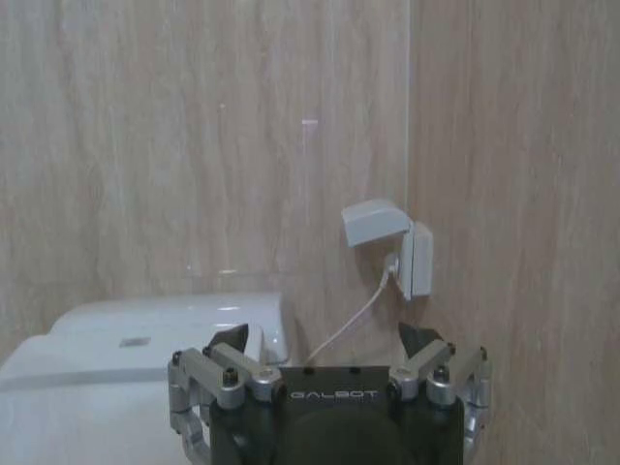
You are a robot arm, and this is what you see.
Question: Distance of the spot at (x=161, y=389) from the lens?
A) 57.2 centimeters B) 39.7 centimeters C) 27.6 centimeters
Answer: B

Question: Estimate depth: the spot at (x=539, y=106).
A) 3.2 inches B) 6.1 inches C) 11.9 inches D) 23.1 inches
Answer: C

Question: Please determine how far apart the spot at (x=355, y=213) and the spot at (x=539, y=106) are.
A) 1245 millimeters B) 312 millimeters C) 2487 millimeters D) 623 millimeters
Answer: B

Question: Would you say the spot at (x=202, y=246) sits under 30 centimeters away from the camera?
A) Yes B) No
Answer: B

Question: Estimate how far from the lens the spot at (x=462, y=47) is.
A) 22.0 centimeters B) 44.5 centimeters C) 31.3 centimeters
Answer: B

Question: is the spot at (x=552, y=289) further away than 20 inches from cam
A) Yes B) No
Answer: B

